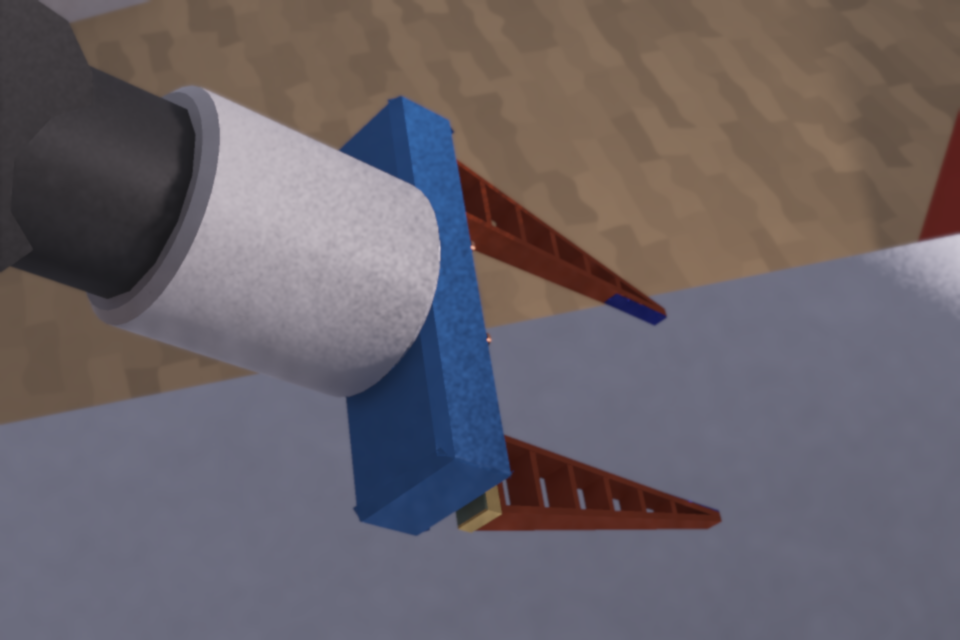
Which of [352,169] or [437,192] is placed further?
[437,192]

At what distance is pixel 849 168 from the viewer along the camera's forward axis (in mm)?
2470

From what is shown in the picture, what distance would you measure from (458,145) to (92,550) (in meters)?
1.812

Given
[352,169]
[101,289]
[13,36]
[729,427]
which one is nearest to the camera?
[13,36]

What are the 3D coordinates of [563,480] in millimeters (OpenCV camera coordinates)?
(25, 48, 398)

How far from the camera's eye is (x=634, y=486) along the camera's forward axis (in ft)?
1.374

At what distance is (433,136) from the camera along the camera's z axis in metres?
0.414

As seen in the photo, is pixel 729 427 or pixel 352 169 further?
pixel 729 427

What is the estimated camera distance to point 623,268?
7.380 ft

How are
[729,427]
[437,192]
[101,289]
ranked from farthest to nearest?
[729,427], [437,192], [101,289]

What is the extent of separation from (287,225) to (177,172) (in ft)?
0.098

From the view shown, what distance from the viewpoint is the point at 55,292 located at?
2179mm

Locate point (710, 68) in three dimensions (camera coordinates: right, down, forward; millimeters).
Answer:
(468, -511, 2714)

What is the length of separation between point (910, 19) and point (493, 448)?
2767 mm

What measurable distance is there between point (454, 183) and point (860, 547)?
18.07 inches

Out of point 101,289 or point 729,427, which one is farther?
point 729,427

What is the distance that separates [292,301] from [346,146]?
0.100 metres

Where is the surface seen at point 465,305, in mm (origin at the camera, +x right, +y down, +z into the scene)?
(-4, -4, 379)

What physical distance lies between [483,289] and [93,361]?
629 mm

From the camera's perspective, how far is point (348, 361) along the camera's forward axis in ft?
1.170

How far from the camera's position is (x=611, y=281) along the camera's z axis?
481mm

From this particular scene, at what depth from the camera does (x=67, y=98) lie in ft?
0.986

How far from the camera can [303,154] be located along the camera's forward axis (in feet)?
1.124
